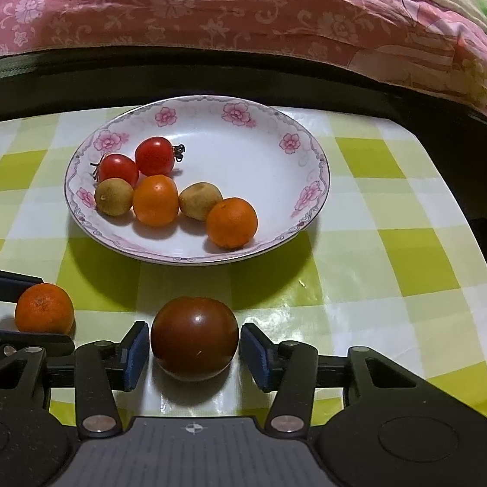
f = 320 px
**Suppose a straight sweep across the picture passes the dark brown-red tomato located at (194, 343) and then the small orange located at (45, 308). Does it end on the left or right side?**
left

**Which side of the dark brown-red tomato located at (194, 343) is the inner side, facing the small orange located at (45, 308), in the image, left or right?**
left

